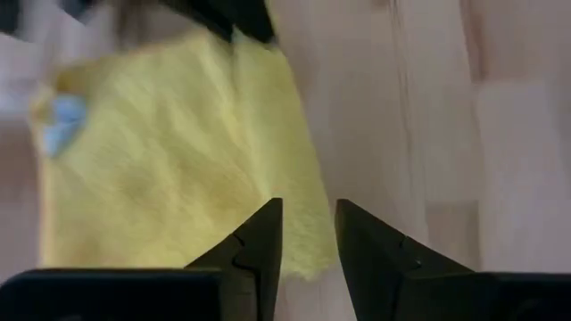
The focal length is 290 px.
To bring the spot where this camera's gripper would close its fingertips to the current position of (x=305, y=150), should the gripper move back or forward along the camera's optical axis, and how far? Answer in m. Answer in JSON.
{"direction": "forward", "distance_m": 0.051}

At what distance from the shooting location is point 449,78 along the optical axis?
17.3 cm

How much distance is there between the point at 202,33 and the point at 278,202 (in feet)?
0.419

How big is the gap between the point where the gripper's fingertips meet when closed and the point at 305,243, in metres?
0.047

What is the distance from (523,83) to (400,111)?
0.247ft

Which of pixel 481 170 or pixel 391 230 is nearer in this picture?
pixel 391 230

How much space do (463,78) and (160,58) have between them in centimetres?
18.3

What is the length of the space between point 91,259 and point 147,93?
99 mm

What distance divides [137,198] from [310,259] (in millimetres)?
102

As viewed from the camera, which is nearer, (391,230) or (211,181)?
(391,230)

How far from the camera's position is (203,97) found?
0.550 feet

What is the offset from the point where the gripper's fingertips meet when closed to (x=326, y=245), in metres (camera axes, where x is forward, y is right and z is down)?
(0.043, 0.010, 0.025)

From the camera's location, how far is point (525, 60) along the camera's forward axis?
172mm

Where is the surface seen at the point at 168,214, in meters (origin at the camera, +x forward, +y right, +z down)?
(0.161, -0.067, 0.029)

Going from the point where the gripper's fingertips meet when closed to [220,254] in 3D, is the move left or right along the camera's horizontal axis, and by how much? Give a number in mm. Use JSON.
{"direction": "left", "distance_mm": 25}

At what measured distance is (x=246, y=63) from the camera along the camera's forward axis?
0.538 feet

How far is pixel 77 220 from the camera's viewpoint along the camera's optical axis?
16.2 centimetres

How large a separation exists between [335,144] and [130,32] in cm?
15.1

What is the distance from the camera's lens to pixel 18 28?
7.51 inches

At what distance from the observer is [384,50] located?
0.178m

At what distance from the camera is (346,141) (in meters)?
0.171

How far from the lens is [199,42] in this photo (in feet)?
0.567

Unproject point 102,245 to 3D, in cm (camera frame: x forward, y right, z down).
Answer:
(16.0, -10.4, 4.6)

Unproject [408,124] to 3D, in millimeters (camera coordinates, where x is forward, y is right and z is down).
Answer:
(171, 71, -23)
